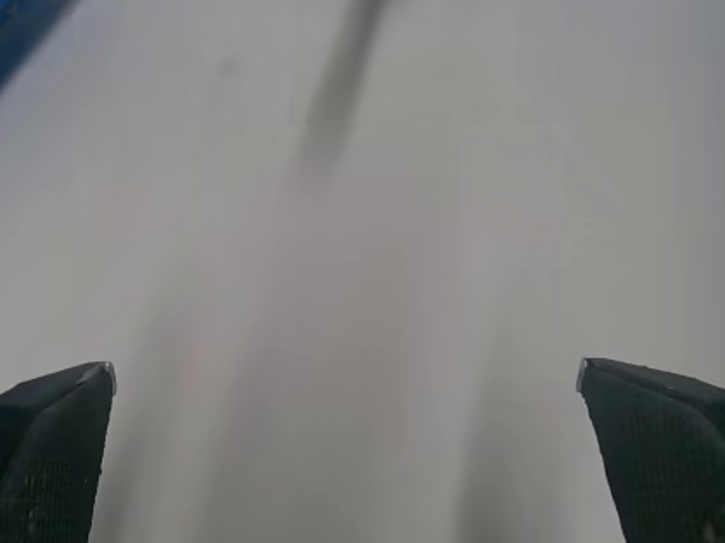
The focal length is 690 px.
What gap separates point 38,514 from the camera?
68 millimetres

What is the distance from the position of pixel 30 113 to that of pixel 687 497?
0.20m

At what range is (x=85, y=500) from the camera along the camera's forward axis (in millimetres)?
84

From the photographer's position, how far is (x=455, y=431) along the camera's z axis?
15.3 centimetres

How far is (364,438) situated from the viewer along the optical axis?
0.498ft

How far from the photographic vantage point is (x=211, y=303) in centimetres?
16.7

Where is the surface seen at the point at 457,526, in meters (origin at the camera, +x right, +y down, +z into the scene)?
(0.020, 0.054, 0.142)

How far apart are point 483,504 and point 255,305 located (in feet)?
0.23

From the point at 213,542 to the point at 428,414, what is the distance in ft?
0.18

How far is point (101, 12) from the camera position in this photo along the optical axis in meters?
0.22

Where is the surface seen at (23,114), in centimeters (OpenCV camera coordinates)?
(-10.2, -4.7, 19.9)

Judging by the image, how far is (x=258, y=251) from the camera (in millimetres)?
176

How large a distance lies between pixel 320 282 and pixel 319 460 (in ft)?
0.15

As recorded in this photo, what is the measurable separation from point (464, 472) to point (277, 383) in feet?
0.15

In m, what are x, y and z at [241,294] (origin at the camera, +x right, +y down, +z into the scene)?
(-0.030, 0.006, 0.169)

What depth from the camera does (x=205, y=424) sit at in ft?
0.49

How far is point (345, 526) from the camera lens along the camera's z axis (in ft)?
0.46
